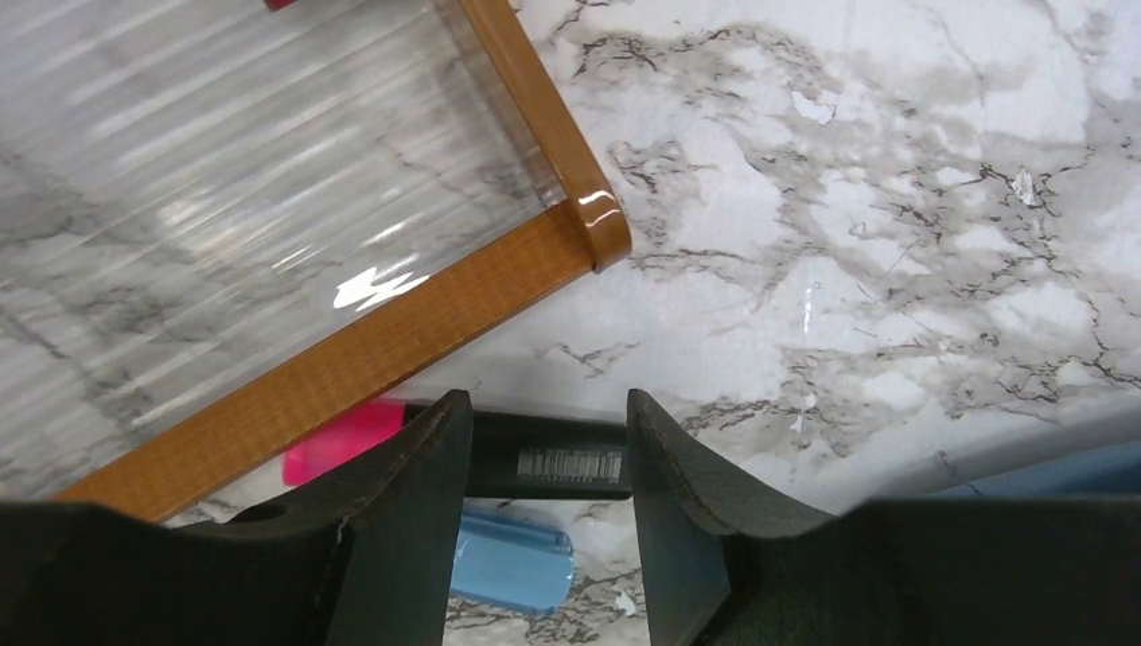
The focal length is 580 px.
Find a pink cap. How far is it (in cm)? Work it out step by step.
Position in the image: (370, 424)
Endpoints: (283, 472), (404, 406)
Apparent size = sqrt((404 - 283)**2 + (472 - 406)**2) = 138 px
Actual size ~ 3.8 cm
Distance = focal length * actual size / apparent size = 580 * 3.8 / 138 = 16.0 cm
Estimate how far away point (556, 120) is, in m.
0.143
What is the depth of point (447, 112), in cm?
17.6
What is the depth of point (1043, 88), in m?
0.205
